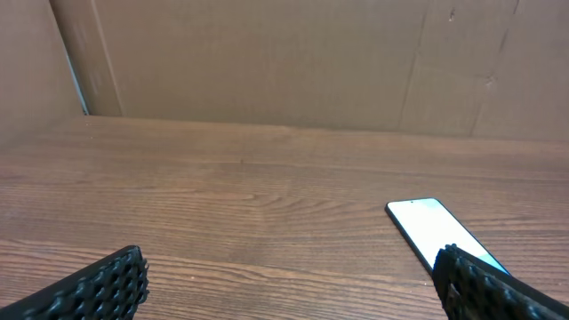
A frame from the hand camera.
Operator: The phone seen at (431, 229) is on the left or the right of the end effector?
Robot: Right
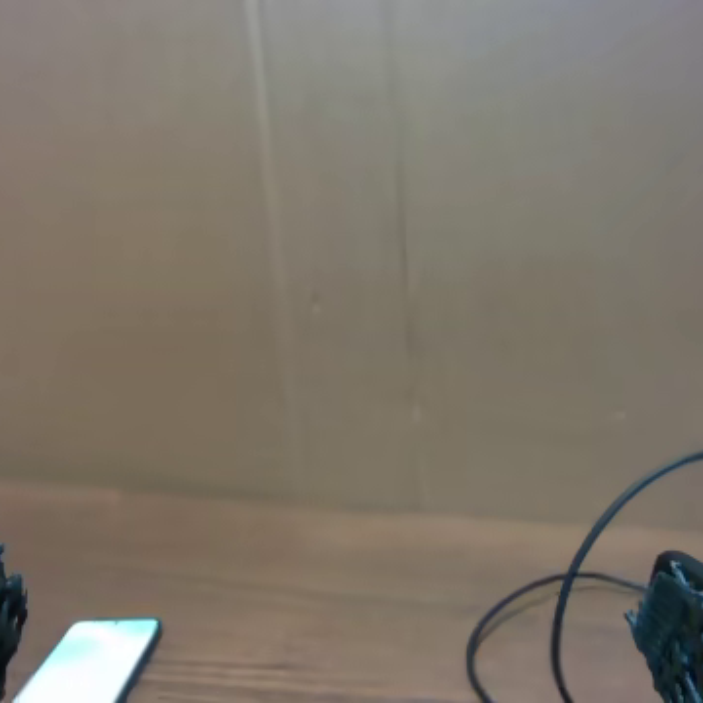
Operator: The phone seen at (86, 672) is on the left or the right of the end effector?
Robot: Left
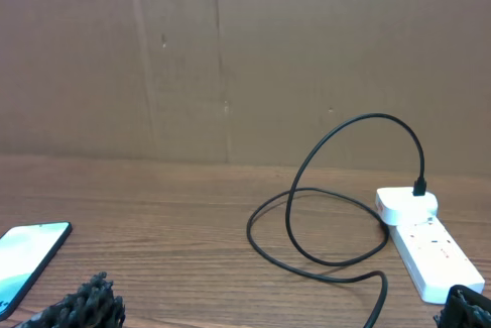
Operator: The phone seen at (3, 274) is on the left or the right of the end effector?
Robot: Left
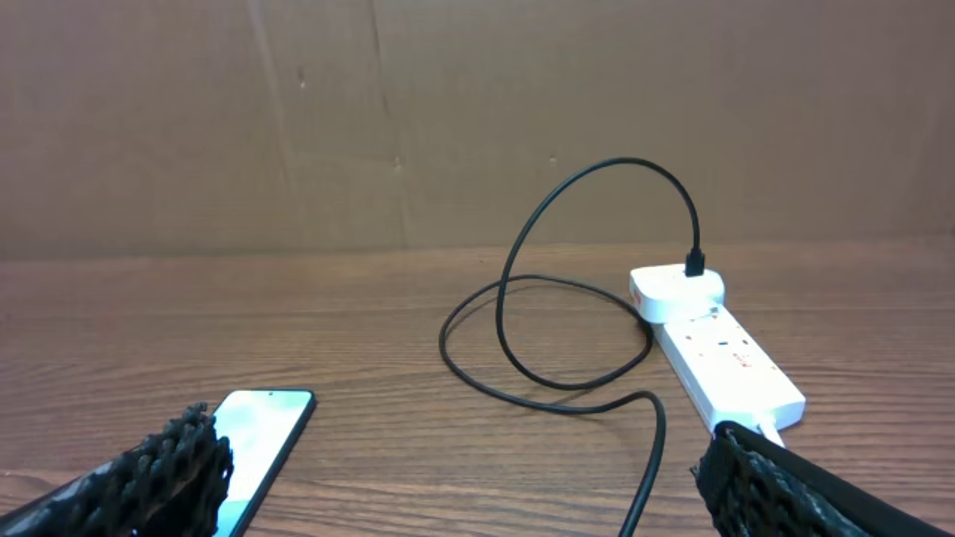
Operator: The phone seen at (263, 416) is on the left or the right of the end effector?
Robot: Left
